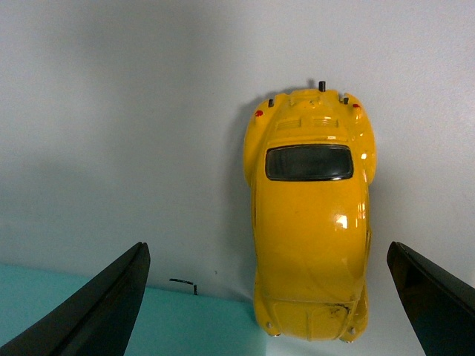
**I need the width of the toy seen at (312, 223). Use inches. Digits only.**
1.3

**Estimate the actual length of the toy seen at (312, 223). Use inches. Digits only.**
3.3

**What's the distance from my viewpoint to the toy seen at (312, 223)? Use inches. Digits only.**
3.2

